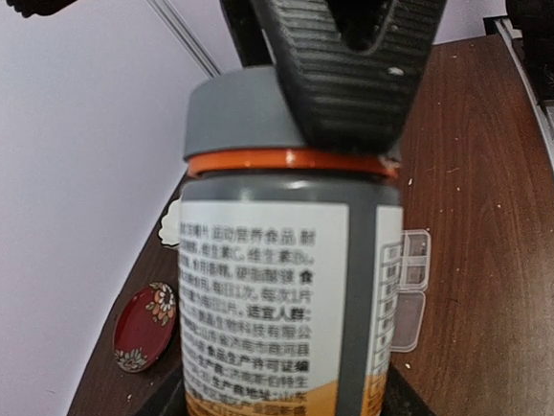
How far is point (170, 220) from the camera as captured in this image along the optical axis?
1.842ft

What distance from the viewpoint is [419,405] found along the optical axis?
0.064 meters

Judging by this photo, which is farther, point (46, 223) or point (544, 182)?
point (46, 223)

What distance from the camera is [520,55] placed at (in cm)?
39.3

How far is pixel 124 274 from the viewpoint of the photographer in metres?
0.621

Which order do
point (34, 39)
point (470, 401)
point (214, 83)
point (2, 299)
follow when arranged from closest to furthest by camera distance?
1. point (214, 83)
2. point (470, 401)
3. point (2, 299)
4. point (34, 39)

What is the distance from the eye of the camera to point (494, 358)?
0.702 feet

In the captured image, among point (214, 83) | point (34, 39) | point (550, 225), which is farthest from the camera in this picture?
point (34, 39)

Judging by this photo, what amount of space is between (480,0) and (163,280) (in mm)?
827

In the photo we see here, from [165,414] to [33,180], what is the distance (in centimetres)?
61.1

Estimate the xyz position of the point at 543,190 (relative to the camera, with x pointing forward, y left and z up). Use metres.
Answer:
(0.270, -0.293, 0.020)

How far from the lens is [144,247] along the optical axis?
25.07 inches

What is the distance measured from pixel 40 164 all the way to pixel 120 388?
0.429 meters

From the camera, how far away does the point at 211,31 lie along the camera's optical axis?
76.8 centimetres

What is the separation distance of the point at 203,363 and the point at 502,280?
0.301 meters

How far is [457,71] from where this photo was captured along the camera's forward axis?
1.513ft

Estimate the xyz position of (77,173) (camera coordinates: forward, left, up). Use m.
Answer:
(0.559, 0.400, 0.068)

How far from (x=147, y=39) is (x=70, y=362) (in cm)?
76.4

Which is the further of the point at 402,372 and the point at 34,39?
the point at 34,39

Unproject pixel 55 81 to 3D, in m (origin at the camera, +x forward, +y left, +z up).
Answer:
(0.517, 0.453, 0.257)

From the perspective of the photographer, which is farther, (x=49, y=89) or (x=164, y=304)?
(x=49, y=89)

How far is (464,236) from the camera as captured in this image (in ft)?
0.984

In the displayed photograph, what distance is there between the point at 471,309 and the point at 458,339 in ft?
0.104
